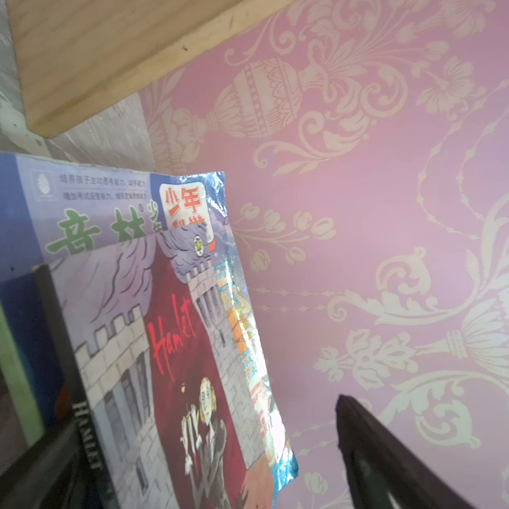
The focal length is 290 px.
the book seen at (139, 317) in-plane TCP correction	2.9 centimetres to the left, 1.9 centimetres up
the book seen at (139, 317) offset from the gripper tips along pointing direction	2.3 centimetres
